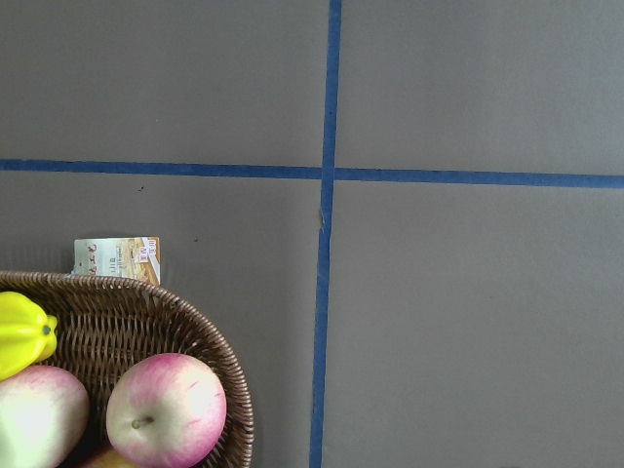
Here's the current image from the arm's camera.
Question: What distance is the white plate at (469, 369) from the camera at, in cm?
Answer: not in this picture

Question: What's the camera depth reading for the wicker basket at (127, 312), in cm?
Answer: approximately 37.5 cm

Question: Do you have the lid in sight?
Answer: no

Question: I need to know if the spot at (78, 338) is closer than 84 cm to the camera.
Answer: yes

